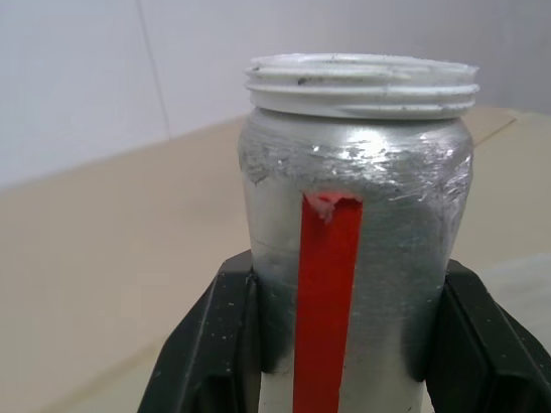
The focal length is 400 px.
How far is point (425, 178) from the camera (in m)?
0.062
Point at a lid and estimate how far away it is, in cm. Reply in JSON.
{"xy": [316, 85], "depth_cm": 6.1}
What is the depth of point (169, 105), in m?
0.607
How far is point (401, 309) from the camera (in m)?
0.070
